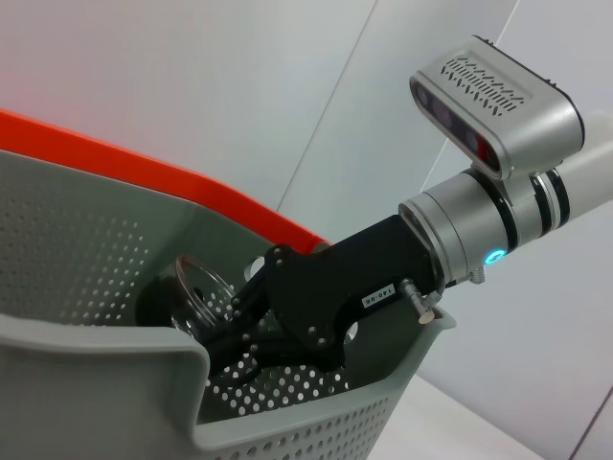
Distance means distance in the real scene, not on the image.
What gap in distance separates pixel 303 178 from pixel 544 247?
397 mm

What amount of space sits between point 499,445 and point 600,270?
0.28 metres

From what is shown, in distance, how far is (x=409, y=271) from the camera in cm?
30.9

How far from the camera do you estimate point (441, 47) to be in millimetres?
784

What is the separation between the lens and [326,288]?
1.039 ft

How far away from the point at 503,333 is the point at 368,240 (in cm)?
63.0

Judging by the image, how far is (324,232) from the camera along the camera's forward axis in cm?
77.8

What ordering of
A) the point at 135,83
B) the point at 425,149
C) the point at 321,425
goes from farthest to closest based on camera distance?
1. the point at 425,149
2. the point at 135,83
3. the point at 321,425

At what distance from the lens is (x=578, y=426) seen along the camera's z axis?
0.82 metres

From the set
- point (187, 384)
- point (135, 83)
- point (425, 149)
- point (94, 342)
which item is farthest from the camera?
point (425, 149)

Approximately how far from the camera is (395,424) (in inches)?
27.41

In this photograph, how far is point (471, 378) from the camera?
89.5 cm

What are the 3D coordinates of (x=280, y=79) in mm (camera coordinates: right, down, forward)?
(-20, -152, 573)

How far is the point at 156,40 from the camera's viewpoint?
449 mm

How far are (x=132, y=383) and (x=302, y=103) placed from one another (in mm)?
499

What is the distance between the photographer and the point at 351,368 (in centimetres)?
43.9

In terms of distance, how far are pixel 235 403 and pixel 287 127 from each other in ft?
0.95

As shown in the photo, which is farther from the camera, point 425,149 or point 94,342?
point 425,149

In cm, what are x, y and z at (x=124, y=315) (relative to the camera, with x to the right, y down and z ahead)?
(-14.9, 7.0, 49.7)

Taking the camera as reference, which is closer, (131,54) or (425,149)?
(131,54)

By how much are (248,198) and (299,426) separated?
0.979 ft

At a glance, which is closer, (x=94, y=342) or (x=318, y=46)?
(x=94, y=342)

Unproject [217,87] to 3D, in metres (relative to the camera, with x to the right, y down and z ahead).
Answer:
(-0.073, -0.129, 0.517)
